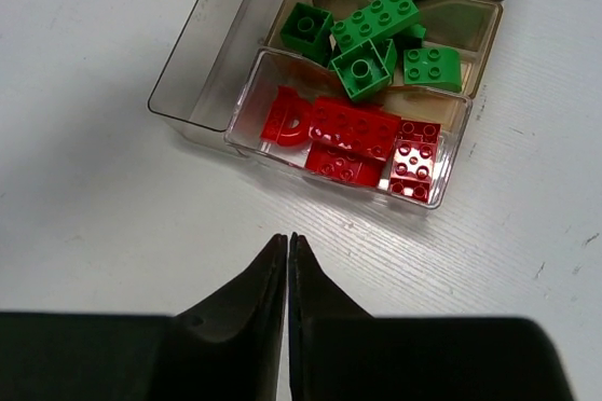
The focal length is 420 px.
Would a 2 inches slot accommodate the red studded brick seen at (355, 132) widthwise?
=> Yep.
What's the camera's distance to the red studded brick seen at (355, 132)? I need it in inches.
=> 12.2 inches from the camera.
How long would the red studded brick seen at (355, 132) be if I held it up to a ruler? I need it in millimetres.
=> About 65 millimetres.
